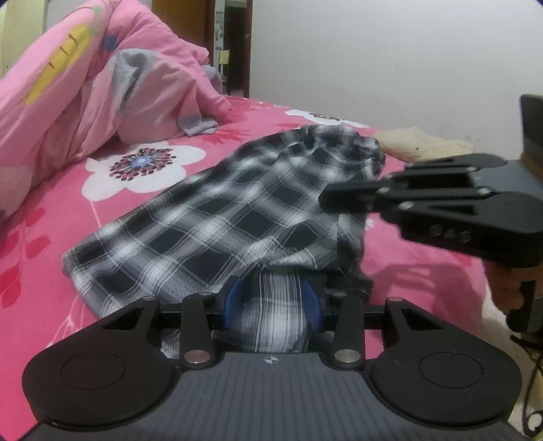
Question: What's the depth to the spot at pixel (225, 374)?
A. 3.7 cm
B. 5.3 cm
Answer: B

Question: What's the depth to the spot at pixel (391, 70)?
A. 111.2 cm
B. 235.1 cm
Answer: A

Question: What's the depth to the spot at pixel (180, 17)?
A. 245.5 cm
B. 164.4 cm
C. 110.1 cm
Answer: B

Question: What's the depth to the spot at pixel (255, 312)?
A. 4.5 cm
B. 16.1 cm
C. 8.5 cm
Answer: B

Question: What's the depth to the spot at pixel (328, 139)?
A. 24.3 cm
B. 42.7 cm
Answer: B

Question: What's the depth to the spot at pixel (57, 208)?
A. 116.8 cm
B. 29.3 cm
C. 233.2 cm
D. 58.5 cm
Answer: B

